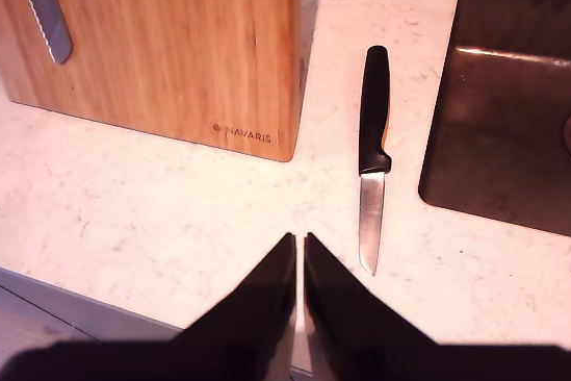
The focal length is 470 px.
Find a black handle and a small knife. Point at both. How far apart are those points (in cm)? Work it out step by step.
Black handle: at (373, 160), depth ≈ 35.9 cm
Small knife: at (373, 115), depth ≈ 37.8 cm
Offset in the image plane ≈ 3.6 cm
Depth offset = 37.8 − 35.9 = 1.9 cm
Distance = √(offset in the image plane² + depth offset²) = √(3.6² + 1.9²) = 4.1 cm
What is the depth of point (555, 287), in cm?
30.4
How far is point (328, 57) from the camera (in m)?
0.442
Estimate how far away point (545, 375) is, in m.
0.053
